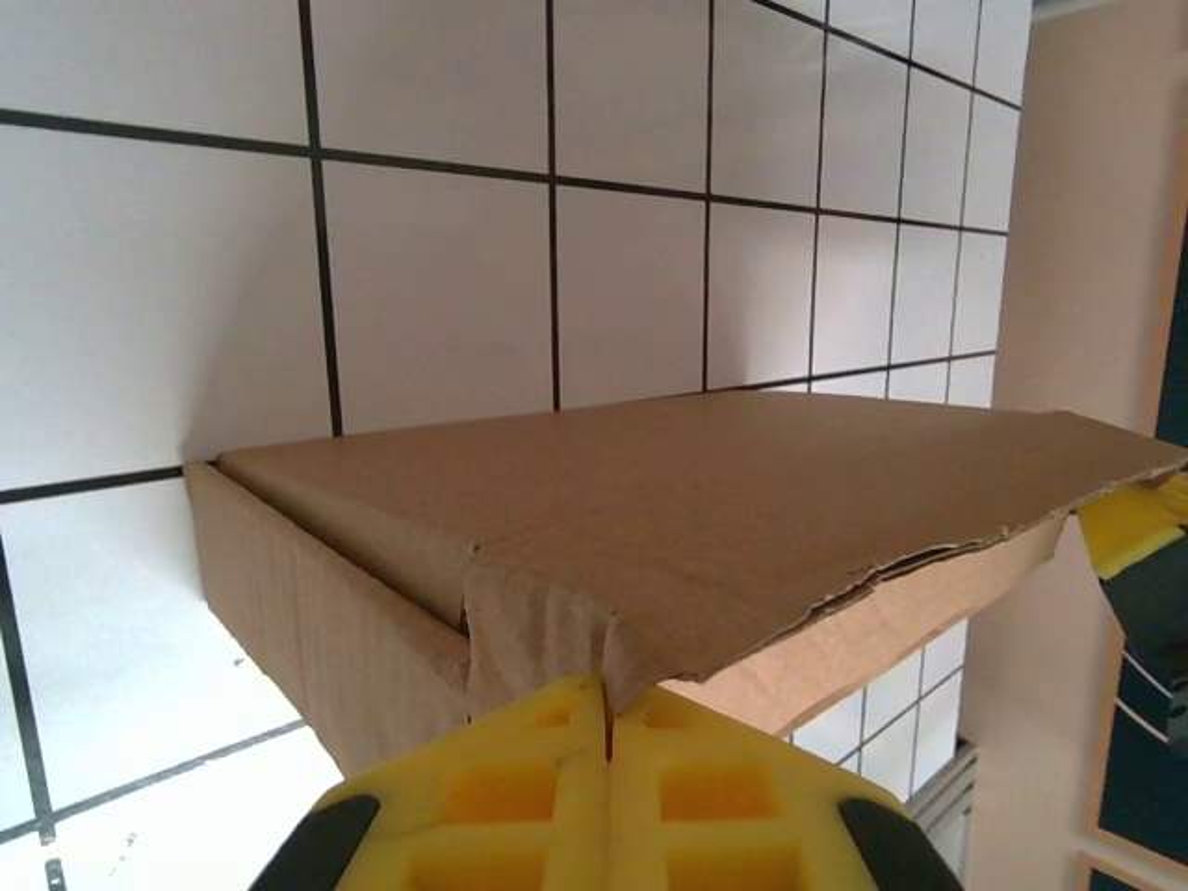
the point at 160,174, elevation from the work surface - 0.000 m
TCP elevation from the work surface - 0.190 m
